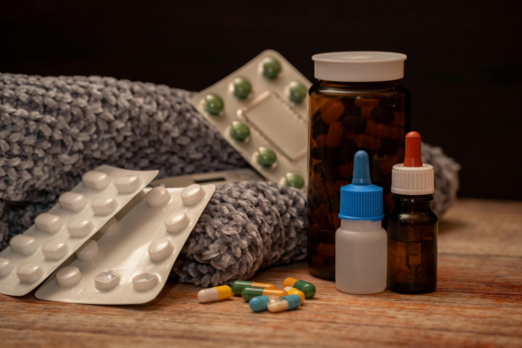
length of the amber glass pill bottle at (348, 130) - 118 millimeters
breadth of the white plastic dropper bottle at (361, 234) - 25 millimeters
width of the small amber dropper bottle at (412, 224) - 24 millimeters
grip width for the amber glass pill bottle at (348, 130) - 50 millimeters
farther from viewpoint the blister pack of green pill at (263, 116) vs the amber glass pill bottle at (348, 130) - The blister pack of green pill
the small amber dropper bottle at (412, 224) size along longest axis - 80 millimeters
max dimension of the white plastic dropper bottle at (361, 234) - 71 millimeters
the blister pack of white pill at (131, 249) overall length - 100 millimeters
